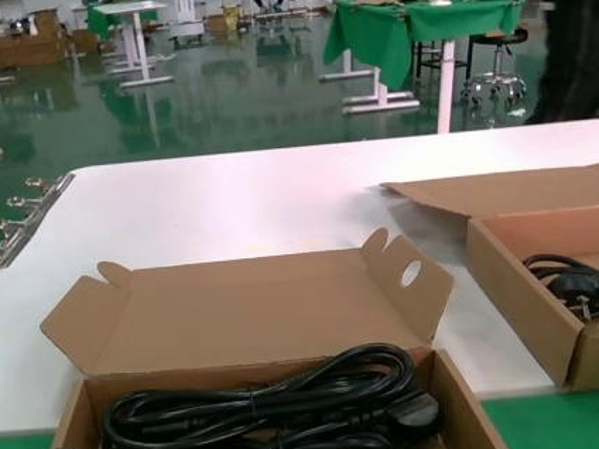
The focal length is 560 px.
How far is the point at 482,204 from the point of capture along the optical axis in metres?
0.586

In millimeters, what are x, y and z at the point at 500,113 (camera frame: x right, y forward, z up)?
(1282, 3733, 708)

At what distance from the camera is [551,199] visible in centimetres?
58.8

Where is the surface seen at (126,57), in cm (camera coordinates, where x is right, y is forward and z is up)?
(-184.7, 583.0, 178.6)

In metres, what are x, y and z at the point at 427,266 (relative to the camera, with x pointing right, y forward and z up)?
(0.098, 0.443, -0.033)

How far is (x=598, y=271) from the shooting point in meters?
0.479

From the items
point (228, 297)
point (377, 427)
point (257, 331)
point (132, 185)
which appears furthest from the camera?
point (132, 185)

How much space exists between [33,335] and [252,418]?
24.5cm

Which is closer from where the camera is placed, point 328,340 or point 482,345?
point 328,340

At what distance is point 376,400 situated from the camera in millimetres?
346

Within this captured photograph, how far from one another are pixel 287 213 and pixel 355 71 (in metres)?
4.469

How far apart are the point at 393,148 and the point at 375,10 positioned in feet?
8.139

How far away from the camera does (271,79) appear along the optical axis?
16.178 feet

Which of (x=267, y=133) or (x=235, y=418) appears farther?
(x=267, y=133)

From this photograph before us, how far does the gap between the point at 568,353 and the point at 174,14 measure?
6841mm

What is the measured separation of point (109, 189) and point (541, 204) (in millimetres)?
560

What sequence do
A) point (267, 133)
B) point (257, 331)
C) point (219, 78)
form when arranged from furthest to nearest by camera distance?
1. point (219, 78)
2. point (267, 133)
3. point (257, 331)

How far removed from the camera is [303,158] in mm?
870

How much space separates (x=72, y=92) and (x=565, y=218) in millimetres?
5277

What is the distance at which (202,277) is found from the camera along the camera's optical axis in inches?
20.77

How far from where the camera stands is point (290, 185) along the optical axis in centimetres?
77.5

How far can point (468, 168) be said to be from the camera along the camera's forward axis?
2.612 ft

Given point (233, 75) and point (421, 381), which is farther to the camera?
point (233, 75)
